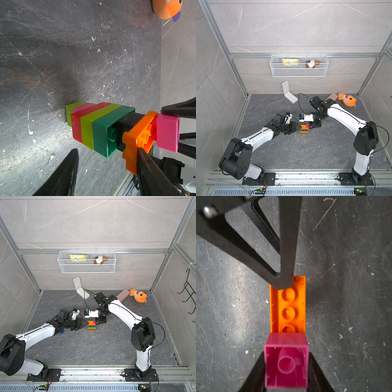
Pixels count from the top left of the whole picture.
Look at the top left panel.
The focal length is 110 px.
The z-distance from the camera to point [40, 130] is 6.4 in.
In camera coordinates, the green block located at [103, 127] has a depth of 4.2 in.
When point [182, 71] and point [190, 138] are compared by distance to the camera, the closer is point [190, 138].
The depth of the tabletop located at [18, 68] is 5.4 in.
